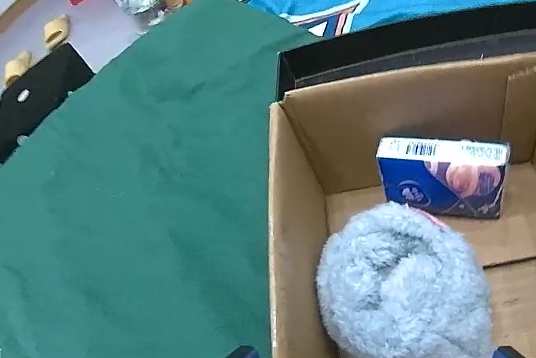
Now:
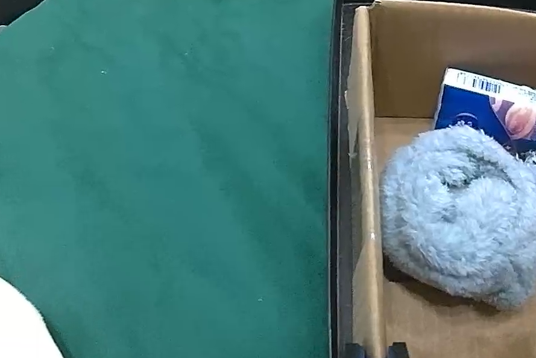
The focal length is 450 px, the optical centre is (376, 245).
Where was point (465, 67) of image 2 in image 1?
[400, 132]
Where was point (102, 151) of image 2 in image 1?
[105, 266]
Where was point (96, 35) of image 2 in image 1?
[86, 154]
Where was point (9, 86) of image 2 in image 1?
[22, 212]
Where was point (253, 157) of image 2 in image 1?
[229, 254]
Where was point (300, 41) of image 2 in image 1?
[260, 130]
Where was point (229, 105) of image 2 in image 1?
[204, 207]
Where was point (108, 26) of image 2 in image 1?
[95, 144]
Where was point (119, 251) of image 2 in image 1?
[130, 355]
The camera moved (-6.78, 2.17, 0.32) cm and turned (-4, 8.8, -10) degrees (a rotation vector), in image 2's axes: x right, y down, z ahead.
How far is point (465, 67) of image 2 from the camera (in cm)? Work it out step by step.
In image 1: (400, 132)
Lens distortion: too large to triangulate
Depth by eye: about 24.6 cm
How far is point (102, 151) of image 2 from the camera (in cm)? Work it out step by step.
In image 1: (105, 266)
Lens distortion: too large to triangulate
Depth by eye: about 28.4 cm
